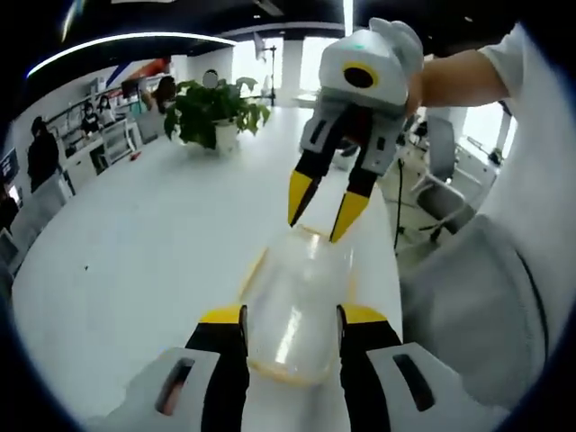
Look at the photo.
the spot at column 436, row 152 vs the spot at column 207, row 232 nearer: spot at column 207, row 232
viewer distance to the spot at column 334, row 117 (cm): 15.9
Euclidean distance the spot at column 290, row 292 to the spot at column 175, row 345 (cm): 18.0
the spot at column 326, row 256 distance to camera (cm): 30.8
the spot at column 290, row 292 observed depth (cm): 25.4
